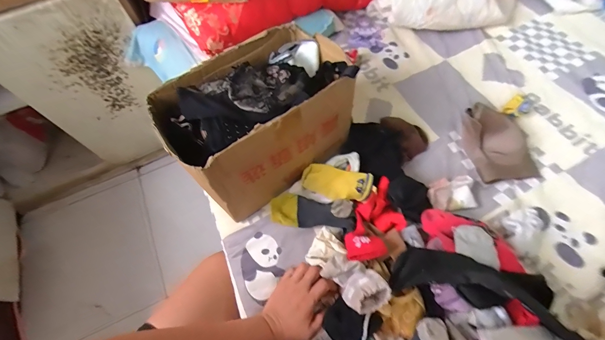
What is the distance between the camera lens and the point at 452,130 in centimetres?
67.4

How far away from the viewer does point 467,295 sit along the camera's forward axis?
405mm

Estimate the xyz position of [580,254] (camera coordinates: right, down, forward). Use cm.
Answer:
(50.1, 15.2, 53.0)

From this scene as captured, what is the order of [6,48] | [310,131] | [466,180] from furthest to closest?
1. [6,48]
2. [466,180]
3. [310,131]

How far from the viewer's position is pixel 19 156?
106.1 centimetres

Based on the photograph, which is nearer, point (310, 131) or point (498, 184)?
point (310, 131)

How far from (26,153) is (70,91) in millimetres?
476

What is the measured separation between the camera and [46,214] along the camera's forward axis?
111.0 centimetres

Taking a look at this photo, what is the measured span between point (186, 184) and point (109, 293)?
1.789ft

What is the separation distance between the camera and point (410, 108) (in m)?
0.725

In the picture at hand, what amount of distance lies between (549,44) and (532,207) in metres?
0.502

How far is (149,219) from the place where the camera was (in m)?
1.268

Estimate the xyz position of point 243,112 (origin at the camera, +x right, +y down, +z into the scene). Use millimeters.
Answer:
(-93, -90, 462)

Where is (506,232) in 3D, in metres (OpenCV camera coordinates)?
(0.379, 0.117, 0.546)

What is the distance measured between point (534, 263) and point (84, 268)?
1.476 m

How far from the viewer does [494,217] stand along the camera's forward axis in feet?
1.878

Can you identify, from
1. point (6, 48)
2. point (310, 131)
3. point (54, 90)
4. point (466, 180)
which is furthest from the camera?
point (54, 90)

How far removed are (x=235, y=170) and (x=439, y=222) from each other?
35.6 centimetres

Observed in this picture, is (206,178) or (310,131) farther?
(310,131)

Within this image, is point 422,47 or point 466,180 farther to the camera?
point 422,47

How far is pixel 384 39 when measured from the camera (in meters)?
0.842

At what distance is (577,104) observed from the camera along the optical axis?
2.267 ft

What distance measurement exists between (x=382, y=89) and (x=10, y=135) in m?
1.239
